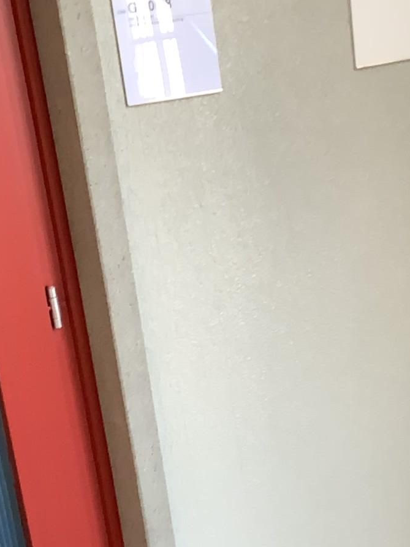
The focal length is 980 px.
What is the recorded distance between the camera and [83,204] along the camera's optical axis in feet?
6.55

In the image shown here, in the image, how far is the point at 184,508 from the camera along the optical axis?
7.21 ft

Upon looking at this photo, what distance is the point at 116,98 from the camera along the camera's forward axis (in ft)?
6.51

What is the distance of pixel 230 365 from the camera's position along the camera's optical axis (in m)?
2.19

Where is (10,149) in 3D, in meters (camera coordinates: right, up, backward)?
(-0.39, 0.25, -2.00)

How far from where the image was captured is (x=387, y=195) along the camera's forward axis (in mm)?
2287

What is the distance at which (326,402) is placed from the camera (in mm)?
2307

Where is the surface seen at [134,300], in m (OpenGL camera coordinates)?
(-0.15, -0.06, -2.06)

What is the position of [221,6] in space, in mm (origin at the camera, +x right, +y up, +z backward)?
(34, 550, -2055)

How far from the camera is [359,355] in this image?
2324 mm

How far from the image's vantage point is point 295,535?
2329mm

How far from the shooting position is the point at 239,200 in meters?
2.13
